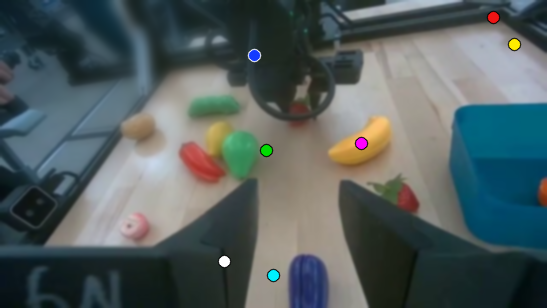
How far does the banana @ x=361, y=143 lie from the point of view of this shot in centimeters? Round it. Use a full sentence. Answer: From the viewpoint of this photo, the banana @ x=361, y=143 is 33 cm away.
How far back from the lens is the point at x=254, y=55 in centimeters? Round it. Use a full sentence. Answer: The range from the camera to the point at x=254, y=55 is 27 cm.
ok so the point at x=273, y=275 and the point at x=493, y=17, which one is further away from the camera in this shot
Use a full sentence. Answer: In this photo, of the point at x=273, y=275 and the point at x=493, y=17, the more distant one is the point at x=493, y=17.
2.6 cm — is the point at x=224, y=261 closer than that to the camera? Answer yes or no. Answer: no
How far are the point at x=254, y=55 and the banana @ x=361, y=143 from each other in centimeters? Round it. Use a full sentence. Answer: Between the point at x=254, y=55 and the banana @ x=361, y=143, the distance is 16 cm.
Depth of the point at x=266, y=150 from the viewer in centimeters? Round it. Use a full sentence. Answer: The distance between the lens and the point at x=266, y=150 is 40 cm.
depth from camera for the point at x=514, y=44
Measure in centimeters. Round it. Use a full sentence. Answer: The z-distance from the camera to the point at x=514, y=44 is 46 cm.
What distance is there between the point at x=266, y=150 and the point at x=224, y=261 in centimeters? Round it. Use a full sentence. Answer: Measured in 3D, the distance from the point at x=266, y=150 to the point at x=224, y=261 is 34 cm.
